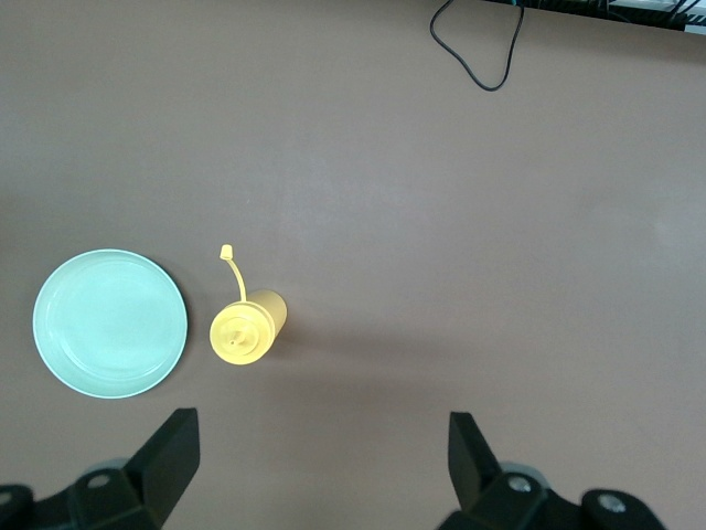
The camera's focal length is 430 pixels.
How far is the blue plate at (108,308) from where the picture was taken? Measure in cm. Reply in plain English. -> The blue plate at (108,308) has a depth from the camera of 57.5 cm.
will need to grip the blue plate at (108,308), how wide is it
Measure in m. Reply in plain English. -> Measured across, the blue plate at (108,308) comes to 0.198 m.
